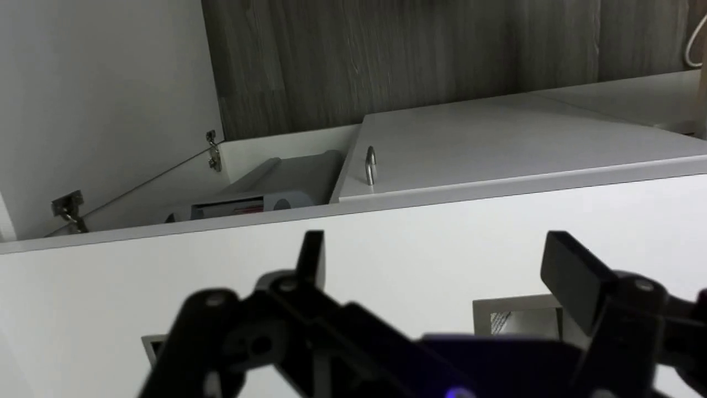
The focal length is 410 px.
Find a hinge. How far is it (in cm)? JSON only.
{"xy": [214, 161], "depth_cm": 115.2}
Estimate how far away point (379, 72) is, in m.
1.255
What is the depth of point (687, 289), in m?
0.445
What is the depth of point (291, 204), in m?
0.619
